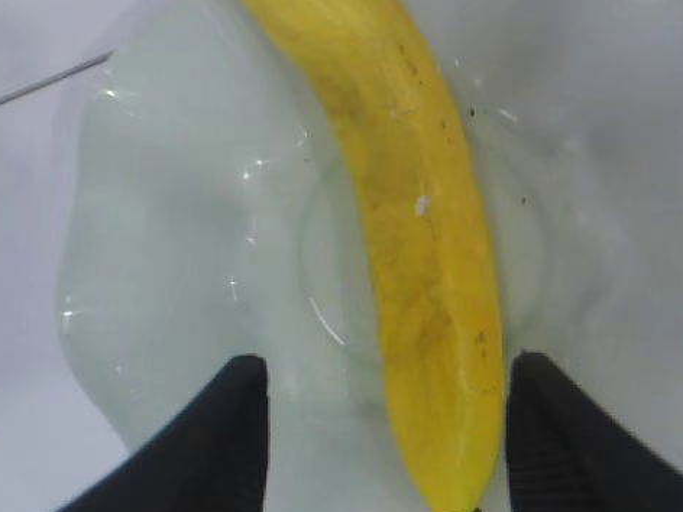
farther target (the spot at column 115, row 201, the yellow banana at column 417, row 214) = The spot at column 115, row 201
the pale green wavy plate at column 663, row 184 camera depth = 24.2 cm
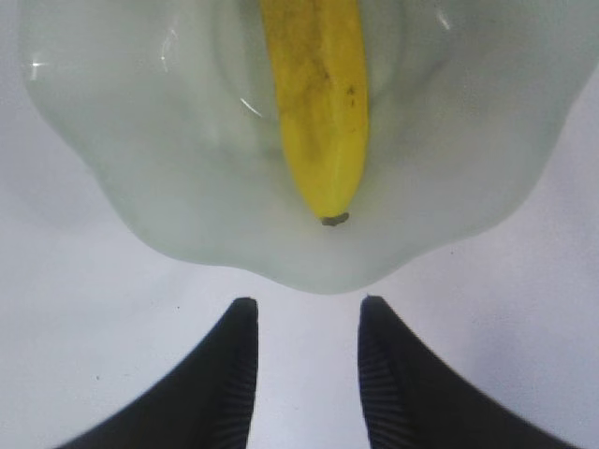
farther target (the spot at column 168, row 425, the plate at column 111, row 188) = The plate at column 111, row 188
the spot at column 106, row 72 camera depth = 22.2 cm
